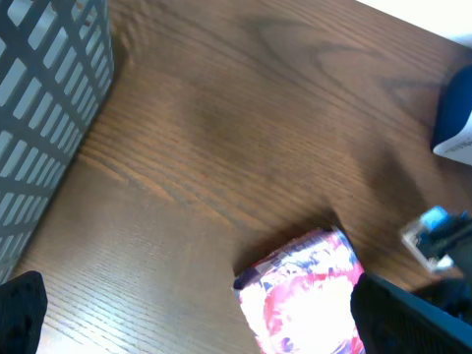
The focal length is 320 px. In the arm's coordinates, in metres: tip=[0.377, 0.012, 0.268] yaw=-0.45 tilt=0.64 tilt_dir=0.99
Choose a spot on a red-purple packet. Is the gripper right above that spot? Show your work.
Red-purple packet: at (292, 290)
Where the gripper would land: (171, 249)
Gap right in the picture ≈ 0.118 m
Gap up in the picture ≈ -0.036 m
Picture right, in the arm's axes = (cos(yaw), sin(yaw)) = (cos(-0.45), sin(-0.45)) = (0.900, -0.435)
Picture up, in the arm's axes = (-sin(yaw), cos(yaw)) = (0.435, 0.900)
Move = gap right × picture right + gap up × picture up = 0.118 × (0.900, -0.435) + (-0.036) × (0.435, 0.900) = (0.091, -0.084) m
New position = tip + move = (0.377, 0.012) + (0.091, -0.084) = (0.468, -0.072) m
Distance to move = √(0.091² + (-0.084)²) = 0.124 m
Lined up (within 0.02 m)? 0.124 ≥ 0.02, so no
